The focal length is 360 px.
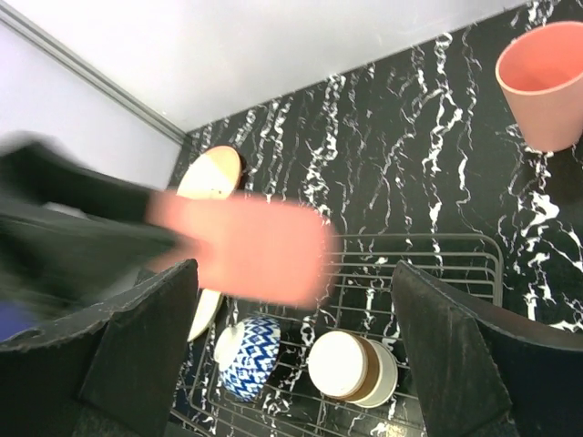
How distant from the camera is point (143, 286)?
113 mm

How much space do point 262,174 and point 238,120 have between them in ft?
0.743

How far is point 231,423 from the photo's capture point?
542 millimetres

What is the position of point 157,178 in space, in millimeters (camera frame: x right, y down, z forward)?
(-379, -120, 977)

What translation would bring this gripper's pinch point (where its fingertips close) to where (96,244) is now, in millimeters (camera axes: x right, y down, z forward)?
(-100, -8, 32)

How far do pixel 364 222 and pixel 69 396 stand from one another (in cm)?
50.7

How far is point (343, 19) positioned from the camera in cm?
62.5

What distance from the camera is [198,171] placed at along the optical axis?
88.2 cm

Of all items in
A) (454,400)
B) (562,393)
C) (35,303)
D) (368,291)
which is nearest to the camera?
(562,393)

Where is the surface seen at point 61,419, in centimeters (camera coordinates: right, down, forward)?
(-4.4, 3.7, 6.7)

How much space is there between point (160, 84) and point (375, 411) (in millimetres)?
830

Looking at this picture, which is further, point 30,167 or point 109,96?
point 109,96

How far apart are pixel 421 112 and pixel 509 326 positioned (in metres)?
0.557

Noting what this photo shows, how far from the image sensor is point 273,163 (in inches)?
29.27

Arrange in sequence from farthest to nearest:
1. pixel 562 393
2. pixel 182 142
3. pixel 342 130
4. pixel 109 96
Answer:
pixel 182 142, pixel 109 96, pixel 342 130, pixel 562 393

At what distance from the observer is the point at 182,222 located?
0.217 m

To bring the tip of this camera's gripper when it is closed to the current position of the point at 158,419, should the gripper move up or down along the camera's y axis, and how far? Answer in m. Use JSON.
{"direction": "down", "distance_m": 0.042}

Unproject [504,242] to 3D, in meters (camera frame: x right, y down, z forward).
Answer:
(0.250, 0.024, 0.423)

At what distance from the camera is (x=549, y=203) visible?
1.350 feet

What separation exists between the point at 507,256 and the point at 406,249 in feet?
0.404

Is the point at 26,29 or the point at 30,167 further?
the point at 26,29

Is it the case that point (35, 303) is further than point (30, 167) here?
No

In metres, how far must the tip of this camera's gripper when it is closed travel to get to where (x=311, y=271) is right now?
0.090

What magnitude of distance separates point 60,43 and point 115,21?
0.179m

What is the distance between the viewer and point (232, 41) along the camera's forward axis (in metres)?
0.709

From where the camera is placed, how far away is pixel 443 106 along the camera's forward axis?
21.84 inches

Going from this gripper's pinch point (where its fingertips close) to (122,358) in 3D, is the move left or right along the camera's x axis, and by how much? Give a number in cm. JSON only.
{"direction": "left", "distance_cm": 4.1}
